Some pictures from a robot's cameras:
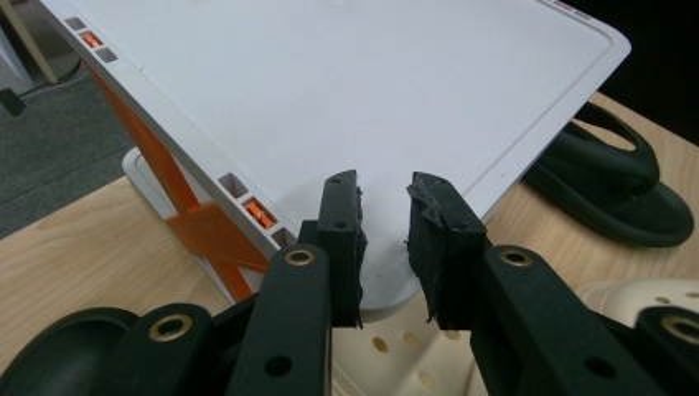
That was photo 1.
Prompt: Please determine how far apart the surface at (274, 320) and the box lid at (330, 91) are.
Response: It comes to 11.8 cm.

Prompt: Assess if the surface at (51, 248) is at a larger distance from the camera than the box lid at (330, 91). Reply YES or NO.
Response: YES

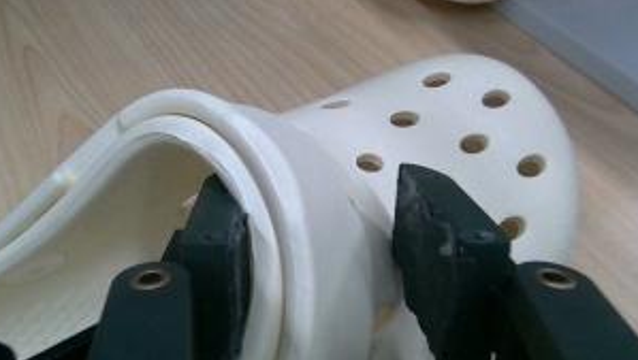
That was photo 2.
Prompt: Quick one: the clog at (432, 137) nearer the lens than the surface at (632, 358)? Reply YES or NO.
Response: NO

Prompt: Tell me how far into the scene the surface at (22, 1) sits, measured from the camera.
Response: 26.0 cm or so.

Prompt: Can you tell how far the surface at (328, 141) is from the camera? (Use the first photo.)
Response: About 13.1 cm from the camera.

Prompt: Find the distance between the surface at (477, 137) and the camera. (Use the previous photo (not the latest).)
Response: Looks like 14.5 cm.

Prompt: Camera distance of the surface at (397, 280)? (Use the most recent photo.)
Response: Close to 9.8 cm.

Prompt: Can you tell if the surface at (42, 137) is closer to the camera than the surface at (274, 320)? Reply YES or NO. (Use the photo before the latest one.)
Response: NO

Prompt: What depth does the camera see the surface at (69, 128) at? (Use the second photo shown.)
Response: Close to 21.3 cm.

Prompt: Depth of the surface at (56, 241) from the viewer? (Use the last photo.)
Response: It's 13.4 cm away.

